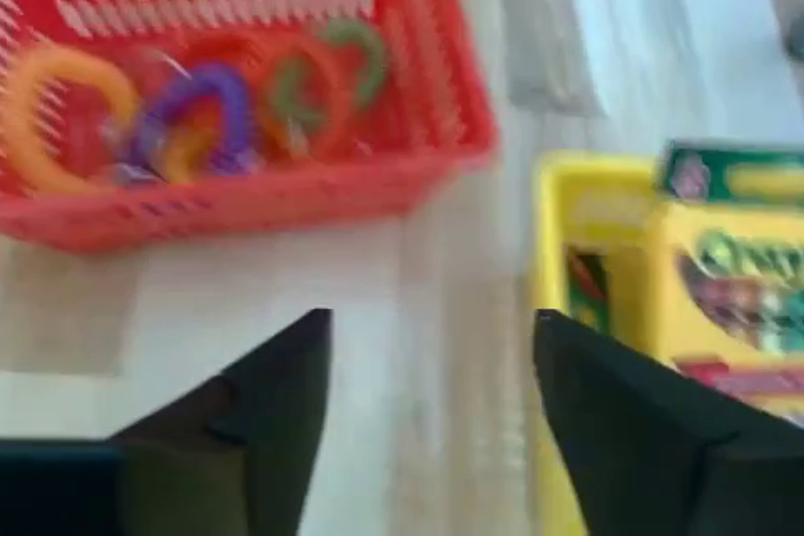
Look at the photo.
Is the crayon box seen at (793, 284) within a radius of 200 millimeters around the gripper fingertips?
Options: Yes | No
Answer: Yes
